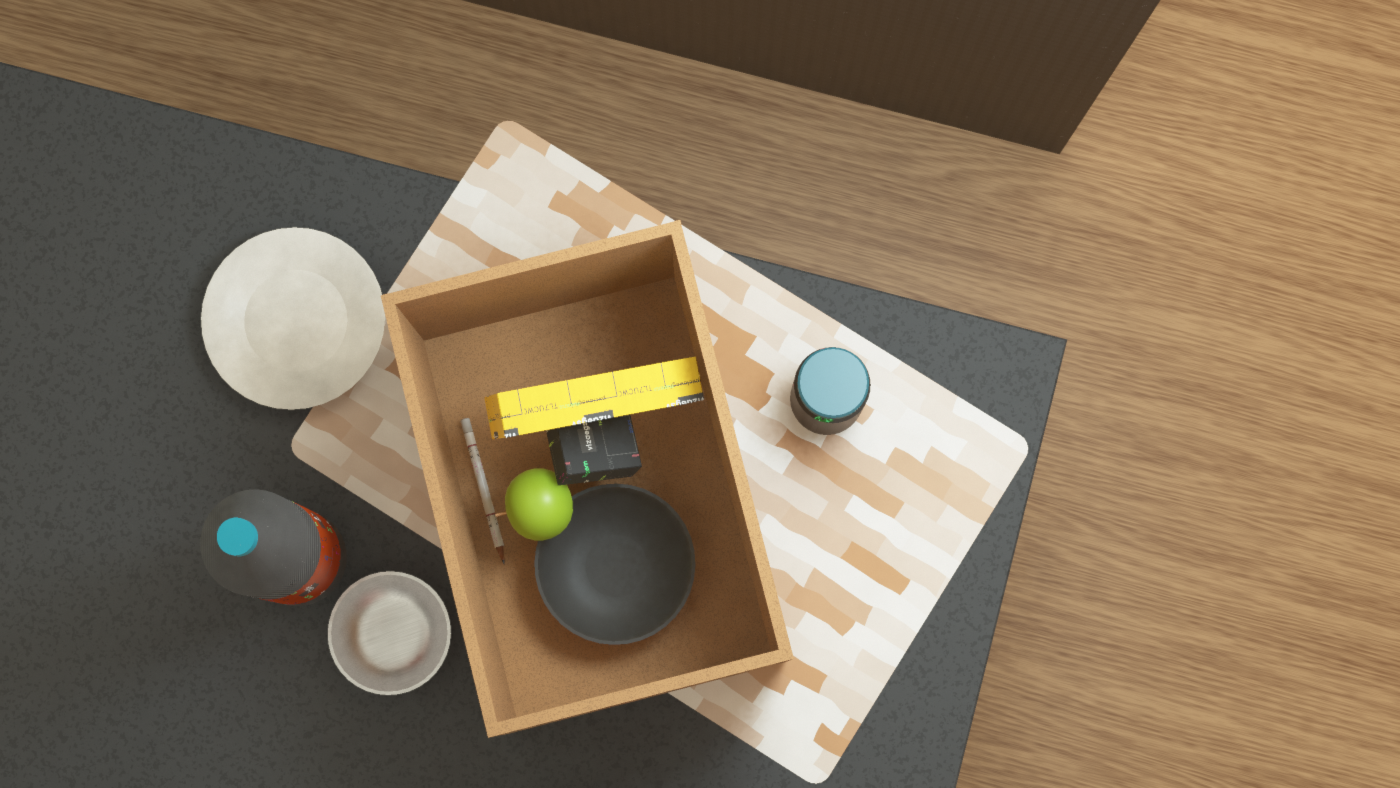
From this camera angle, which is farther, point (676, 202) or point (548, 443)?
point (676, 202)

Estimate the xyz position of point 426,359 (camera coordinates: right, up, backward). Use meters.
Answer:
(-0.250, 0.032, -2.283)

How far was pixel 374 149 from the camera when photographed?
305.0 cm

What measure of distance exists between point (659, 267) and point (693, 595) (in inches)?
11.89

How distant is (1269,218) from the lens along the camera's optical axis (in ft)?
9.96

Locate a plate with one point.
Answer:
(293,318)

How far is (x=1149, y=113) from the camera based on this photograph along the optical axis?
3.05 meters

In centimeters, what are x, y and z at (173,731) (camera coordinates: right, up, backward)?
(-47.9, -30.7, -226.9)

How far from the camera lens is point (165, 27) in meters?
3.07

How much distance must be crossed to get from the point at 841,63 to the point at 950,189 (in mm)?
243

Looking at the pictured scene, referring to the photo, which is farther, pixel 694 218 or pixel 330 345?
pixel 694 218

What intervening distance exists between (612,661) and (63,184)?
680 millimetres

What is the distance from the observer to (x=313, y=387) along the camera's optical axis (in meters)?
2.29

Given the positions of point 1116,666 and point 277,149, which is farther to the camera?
point 1116,666

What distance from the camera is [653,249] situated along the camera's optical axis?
2.15 metres

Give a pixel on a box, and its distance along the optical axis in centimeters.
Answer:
[593, 398], 211.2 centimeters

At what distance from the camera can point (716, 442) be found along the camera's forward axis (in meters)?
2.30

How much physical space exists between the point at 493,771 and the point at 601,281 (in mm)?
456

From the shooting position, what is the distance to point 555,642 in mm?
2275
